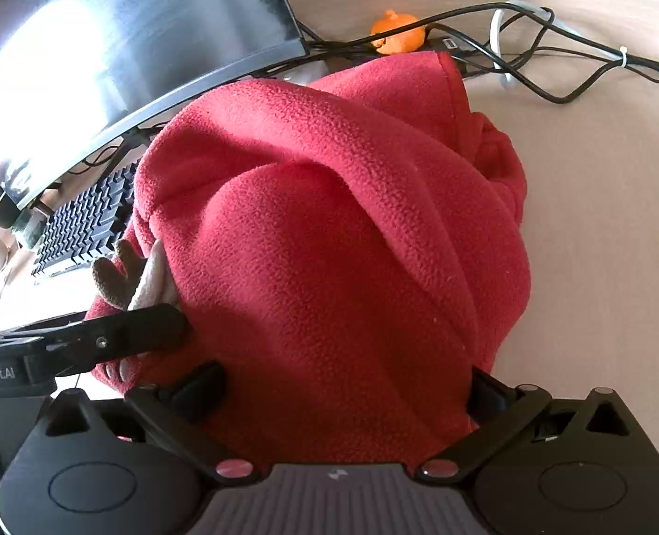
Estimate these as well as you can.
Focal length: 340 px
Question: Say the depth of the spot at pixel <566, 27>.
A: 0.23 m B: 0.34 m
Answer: A

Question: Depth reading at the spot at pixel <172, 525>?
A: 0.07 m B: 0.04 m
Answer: B

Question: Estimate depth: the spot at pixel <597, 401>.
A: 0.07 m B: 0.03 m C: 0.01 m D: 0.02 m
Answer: A

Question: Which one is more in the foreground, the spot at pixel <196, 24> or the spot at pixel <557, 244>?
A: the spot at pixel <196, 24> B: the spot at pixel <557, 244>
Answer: B

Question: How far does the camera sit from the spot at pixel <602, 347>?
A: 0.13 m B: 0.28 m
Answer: A

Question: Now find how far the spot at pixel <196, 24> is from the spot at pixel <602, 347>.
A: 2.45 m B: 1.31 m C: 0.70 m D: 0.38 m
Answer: D

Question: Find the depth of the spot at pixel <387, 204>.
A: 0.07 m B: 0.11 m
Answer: B

